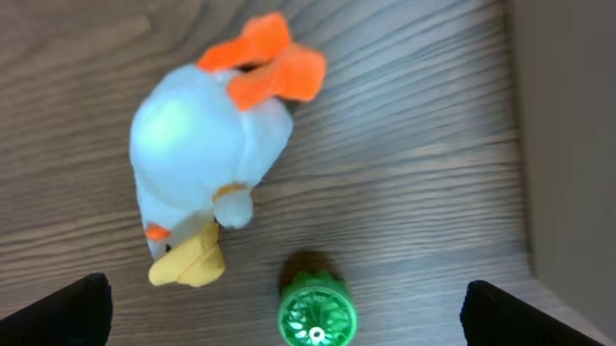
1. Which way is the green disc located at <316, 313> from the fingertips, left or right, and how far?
0.018 m right
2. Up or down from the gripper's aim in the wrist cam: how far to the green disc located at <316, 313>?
0.111 m down
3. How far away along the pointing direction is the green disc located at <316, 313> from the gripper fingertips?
about 0.092 m
